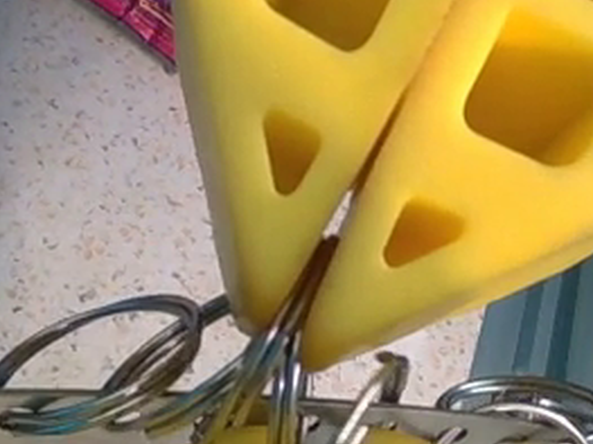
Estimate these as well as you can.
**Question:** Let me check the distance from the point at (395, 23) to the point at (314, 127). Report lengths in m. Answer in a sentence.
**Answer:** I get 0.010 meters.

**Question:** I need to know: is the point at (440, 255) over 0.03 meters from the camera?
**Answer:** Yep.

**Question:** Not the pixel distance, the real one: how far is the point at (375, 339) from the point at (409, 48) in m? Tell me briefly.
**Answer:** Roughly 0.023 meters.

**Question:** what is distance of the point at (314, 127) to the camera
Report lengths in m. Tell me briefly.
**Answer:** Depth: 0.069 meters.

**Question:** How far does the camera sit from the point at (413, 16) in m? Tell me briefly.
**Answer:** About 0.067 meters from the camera.

**Question:** Quick check: how far is the point at (413, 16) from the point at (440, 255) in m? Tell me briefly.
**Answer:** Roughly 0.019 meters in a straight line.

**Question:** How far away from the viewer does the point at (402, 185) sit in m? Answer in a sentence.
**Answer:** The depth is 0.069 meters.

**Question:** Quick one: depth of the point at (395, 23) in m? Answer in a sentence.
**Answer:** I'd estimate 0.068 meters.

